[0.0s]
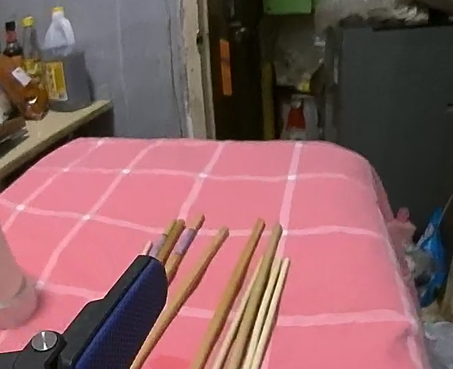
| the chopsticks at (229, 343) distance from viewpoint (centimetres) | 25 |
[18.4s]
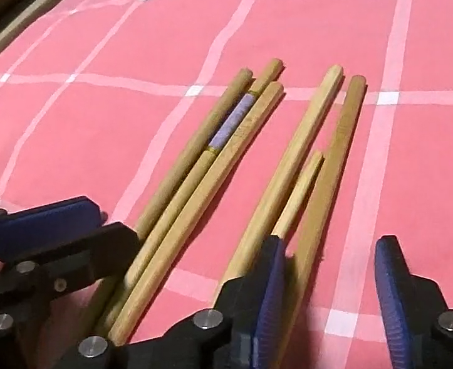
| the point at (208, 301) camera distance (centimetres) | 14 |
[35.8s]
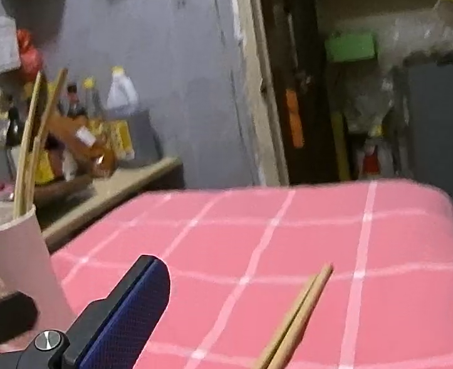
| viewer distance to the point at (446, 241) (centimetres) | 32 |
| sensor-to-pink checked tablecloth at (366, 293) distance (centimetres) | 29 |
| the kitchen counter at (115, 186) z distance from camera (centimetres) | 82 |
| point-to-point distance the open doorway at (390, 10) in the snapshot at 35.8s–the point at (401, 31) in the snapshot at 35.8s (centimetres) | 81 |
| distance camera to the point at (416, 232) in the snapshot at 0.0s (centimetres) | 129 |
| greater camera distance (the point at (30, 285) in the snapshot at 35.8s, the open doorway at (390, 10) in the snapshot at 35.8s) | open doorway at (390, 10) in the snapshot at 35.8s |
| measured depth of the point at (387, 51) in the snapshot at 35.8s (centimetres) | 119 |
